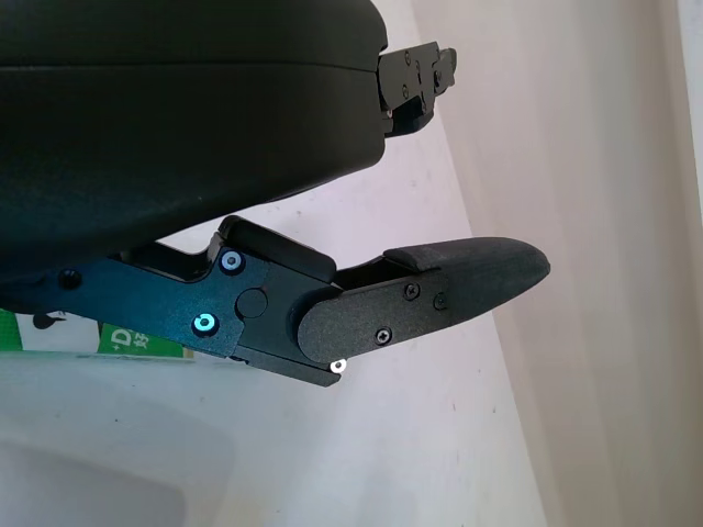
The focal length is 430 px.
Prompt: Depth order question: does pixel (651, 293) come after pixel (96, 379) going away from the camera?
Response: yes

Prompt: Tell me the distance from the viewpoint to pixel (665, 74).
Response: 17.9 in

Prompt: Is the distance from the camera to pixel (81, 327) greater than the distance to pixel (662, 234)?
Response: no

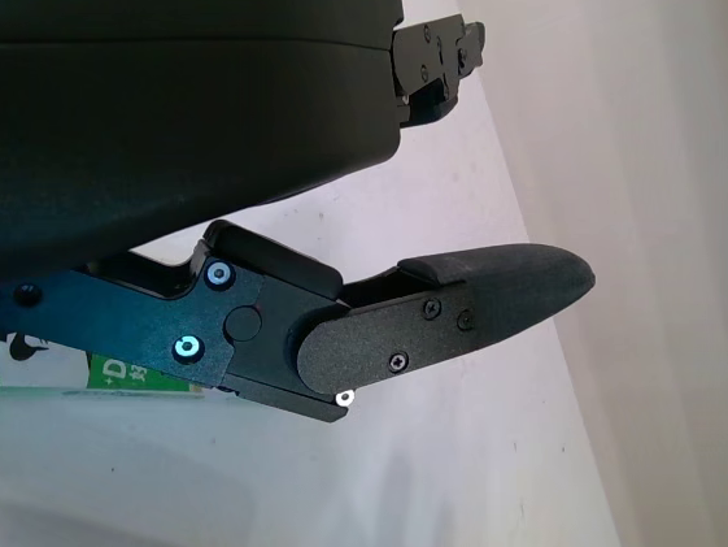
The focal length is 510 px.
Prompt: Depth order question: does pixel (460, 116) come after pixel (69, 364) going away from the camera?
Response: yes

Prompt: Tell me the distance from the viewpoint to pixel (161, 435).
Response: 7.0 in

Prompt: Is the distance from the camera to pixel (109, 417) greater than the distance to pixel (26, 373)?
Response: yes

